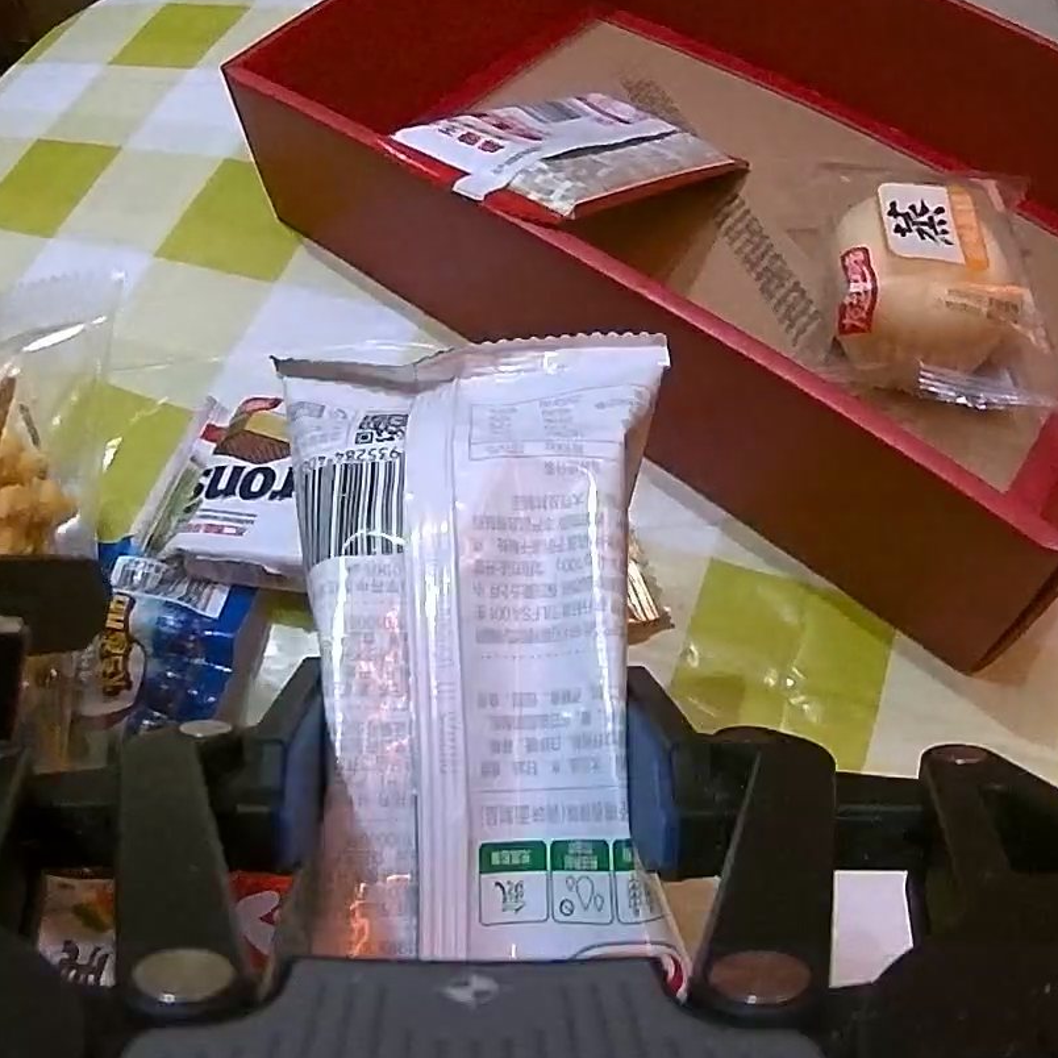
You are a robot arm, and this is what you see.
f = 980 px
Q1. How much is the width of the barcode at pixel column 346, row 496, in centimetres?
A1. 1.5

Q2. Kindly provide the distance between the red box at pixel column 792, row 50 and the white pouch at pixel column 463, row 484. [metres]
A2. 0.291

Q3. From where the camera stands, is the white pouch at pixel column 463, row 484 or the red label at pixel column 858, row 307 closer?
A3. white pouch

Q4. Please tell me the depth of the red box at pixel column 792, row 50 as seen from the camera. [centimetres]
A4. 34.4

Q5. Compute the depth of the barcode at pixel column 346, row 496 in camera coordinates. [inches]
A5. 5.5

